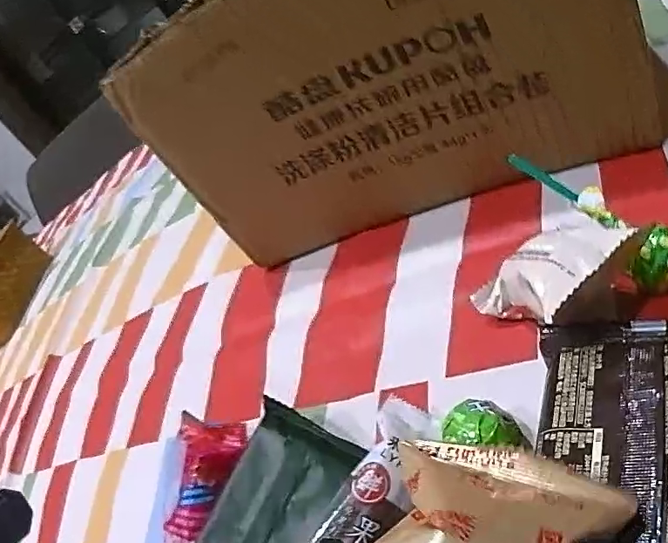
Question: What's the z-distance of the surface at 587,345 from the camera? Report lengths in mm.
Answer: That's 160 millimetres.

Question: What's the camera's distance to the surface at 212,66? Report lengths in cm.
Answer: The depth is 22.7 centimetres.

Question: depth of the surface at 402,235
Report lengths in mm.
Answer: I'd say 276 millimetres.

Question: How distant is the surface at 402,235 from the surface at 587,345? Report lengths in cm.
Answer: Roughly 13.2 centimetres in a straight line.

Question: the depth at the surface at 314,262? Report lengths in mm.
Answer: Roughly 303 millimetres from the viewpoint.

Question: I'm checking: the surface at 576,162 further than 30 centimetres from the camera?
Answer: No

